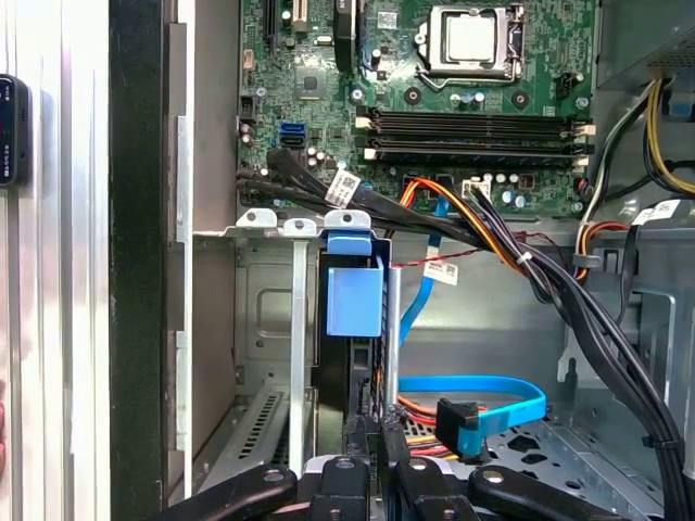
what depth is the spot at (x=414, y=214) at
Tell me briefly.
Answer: That's 242 millimeters.
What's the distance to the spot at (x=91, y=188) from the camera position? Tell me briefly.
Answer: Roughly 318 millimeters from the viewpoint.
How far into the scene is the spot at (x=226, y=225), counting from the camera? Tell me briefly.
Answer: The camera is 276 millimeters from the spot at (x=226, y=225).
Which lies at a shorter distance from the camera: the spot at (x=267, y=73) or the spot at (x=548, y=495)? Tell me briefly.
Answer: That would be the spot at (x=548, y=495).
